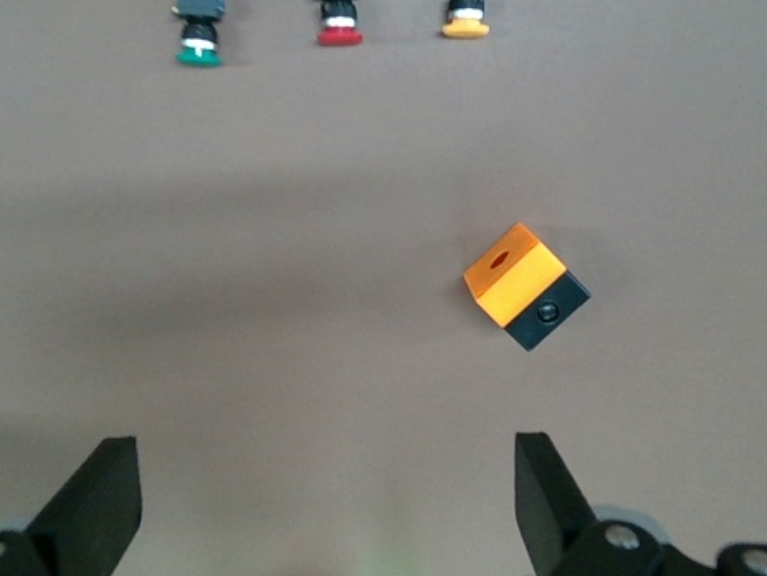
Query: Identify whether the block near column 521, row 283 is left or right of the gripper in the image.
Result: Right.
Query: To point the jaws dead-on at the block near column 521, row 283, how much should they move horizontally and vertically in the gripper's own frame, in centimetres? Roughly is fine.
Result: 14 centimetres right / 4 centimetres down.
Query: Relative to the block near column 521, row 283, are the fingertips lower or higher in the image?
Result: Lower.
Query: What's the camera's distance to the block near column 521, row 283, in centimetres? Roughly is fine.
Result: About 52 centimetres.
